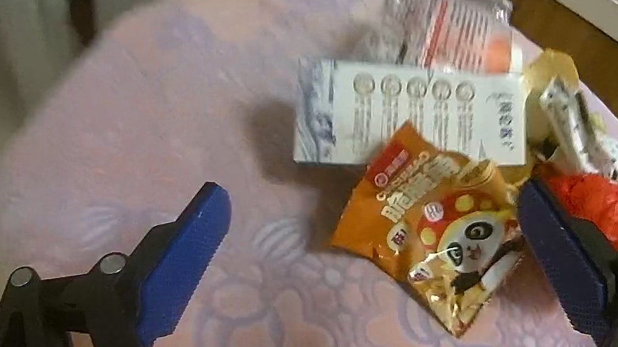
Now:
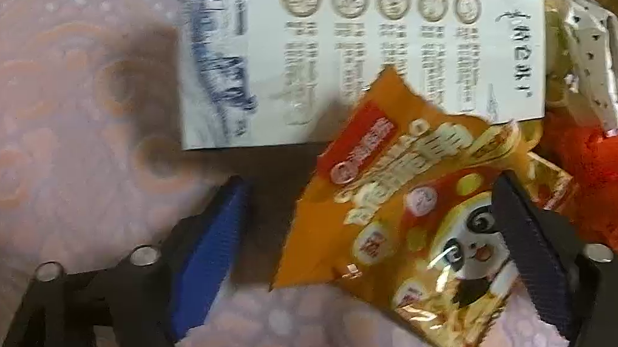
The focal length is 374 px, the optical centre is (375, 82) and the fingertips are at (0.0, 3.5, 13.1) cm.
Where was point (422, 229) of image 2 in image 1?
[433, 231]
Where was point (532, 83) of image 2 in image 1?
[514, 140]
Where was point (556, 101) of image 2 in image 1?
[547, 158]
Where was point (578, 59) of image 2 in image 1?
[555, 125]
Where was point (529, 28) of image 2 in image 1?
[511, 103]
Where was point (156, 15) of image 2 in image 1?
[273, 91]
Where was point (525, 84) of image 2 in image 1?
[508, 140]
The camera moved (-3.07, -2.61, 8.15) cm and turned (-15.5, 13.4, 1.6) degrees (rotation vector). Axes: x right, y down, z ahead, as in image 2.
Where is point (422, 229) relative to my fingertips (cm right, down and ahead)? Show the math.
Same point in image 1: (433, 231)
Lens distortion: small
With the camera's turn undone = (433, 231) rotated by (15.5, -13.4, -1.6) degrees = (346, 121)
Parallax in y = 121 - 229 = -108 px
Pixels from centre = 121 - 82 = 39 px
Depth = (focal length * move down - pixels from centre * move ahead) / parallax = (374 * (-2.61) - 39 * 8.15) / (-108) = (-976.14 - 317.85) / (-108) = -1293.99 / (-108) = 12.0 cm
Right of the camera ~ 1.6 cm
Down from the camera ~ 5.0 cm
From the fingertips = (right, down, depth) - fingertips = (1.6, 5.0, 12.0) - (0.0, 3.5, 13.1) = (1.6, 1.5, -1.1) cm
Between the fingers? maybe
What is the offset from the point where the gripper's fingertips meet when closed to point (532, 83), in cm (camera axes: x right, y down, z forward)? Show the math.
Same point in image 1: (514, 140)
Lens distortion: small
With the camera's turn undone = (514, 140) rotated by (15.5, -13.4, -1.6) degrees = (420, 35)
Parallax in x = 420 - 532 = -112 px
Pixels from centre = 420 - 375 = 45 px
Depth = (focal length * move right - pixels from centre * move ahead) / parallax = (374 * (-3.07) - 45 * 8.15) / (-112) = (-1148.18 - 366.75) / (-112) = -1514.93 / (-112) = 13.5 cm
Right of the camera ~ 6.1 cm
Down from the camera ~ 0.0 cm
From the fingertips = (right, down, depth) - fingertips = (6.1, 0.0, 13.5) - (0.0, 3.5, 13.1) = (6.1, -3.5, 0.4) cm
Between the fingers? no
